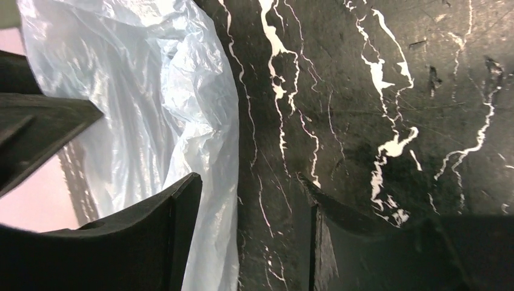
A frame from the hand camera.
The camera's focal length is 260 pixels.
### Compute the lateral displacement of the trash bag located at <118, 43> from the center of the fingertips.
Should be 3.5 inches left.

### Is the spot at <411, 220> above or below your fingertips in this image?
The spot at <411, 220> appears below the fingertips in the image.

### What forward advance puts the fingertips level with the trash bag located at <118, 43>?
Approx. 3.7 inches.

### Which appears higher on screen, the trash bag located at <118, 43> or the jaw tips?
The trash bag located at <118, 43> is higher in the photo.

